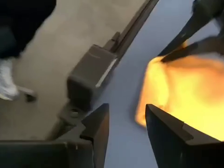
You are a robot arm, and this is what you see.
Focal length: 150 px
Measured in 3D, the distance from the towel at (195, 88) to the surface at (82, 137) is 191 millimeters.
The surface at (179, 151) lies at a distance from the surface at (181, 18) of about 315 millimeters.
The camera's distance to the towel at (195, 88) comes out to 204 millimeters.
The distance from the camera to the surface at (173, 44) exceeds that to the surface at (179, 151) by 129 millimeters.
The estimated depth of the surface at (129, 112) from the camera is 171 millimeters.
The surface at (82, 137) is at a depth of 61 millimeters.
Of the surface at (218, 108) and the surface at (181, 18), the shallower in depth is the surface at (218, 108).
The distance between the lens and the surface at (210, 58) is 222 millimeters.
